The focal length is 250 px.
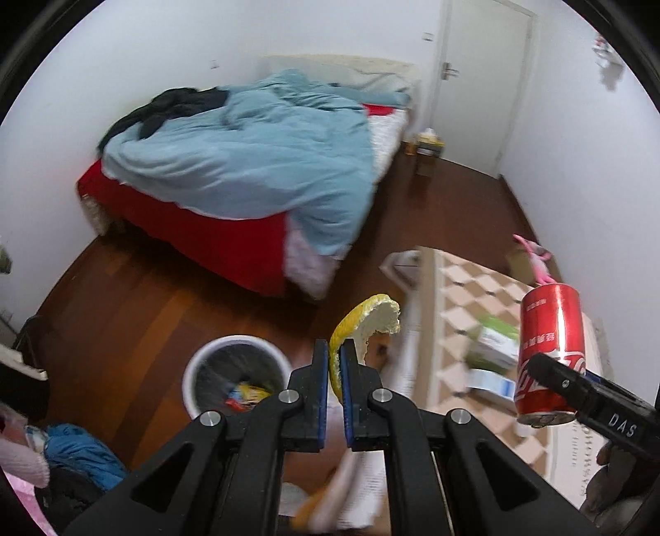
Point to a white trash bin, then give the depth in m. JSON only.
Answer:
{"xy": [237, 379], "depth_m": 0.634}

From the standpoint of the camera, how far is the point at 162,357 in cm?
73.0

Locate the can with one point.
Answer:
(551, 351)

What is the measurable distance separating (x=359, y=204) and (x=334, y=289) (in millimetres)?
487

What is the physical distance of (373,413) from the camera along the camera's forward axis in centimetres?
7.0

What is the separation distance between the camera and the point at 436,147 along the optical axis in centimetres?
155.7

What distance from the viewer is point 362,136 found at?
785 mm

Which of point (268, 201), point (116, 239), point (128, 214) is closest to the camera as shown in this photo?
point (268, 201)

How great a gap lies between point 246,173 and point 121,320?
853 millimetres

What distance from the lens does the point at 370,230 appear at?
4.113 feet

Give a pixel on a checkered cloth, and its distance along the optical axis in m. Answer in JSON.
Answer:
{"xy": [474, 289], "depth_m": 0.466}

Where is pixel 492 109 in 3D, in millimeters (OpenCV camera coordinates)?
(1457, -1542, 1566)

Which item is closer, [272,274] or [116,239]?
[272,274]

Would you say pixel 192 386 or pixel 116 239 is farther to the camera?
pixel 116 239

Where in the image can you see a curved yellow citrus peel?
(367, 322)

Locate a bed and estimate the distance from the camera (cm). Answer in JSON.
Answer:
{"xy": [248, 165], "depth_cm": 53.1}

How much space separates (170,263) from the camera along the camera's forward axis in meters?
1.017

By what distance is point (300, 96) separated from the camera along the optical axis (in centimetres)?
104.8

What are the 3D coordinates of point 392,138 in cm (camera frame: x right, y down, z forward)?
(29.3, -68.6, 107.6)

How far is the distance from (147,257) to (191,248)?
0.462 metres

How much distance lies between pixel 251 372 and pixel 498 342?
22.74 inches

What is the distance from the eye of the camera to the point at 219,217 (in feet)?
2.087
